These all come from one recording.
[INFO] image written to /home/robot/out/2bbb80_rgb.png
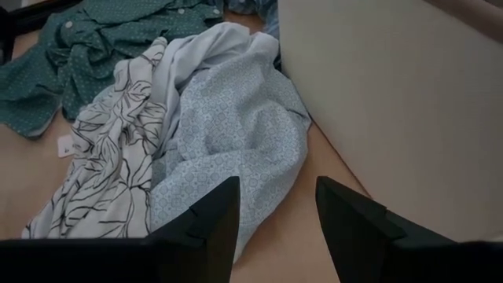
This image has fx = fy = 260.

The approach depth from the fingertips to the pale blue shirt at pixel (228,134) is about 13.1 centimeters.
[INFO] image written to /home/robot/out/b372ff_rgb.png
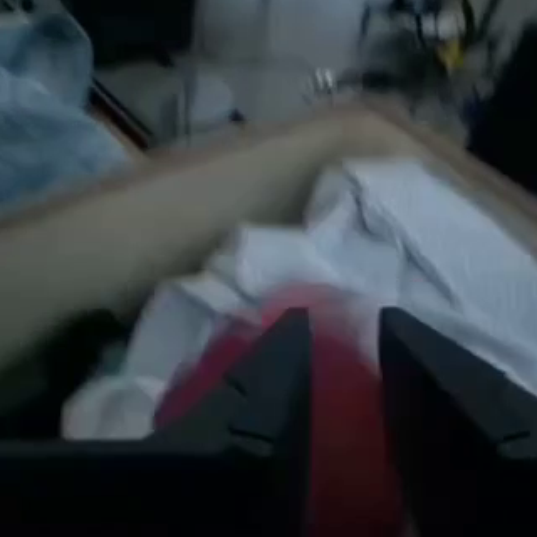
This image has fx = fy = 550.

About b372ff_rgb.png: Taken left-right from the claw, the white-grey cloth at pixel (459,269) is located 7.0 centimeters to the right.
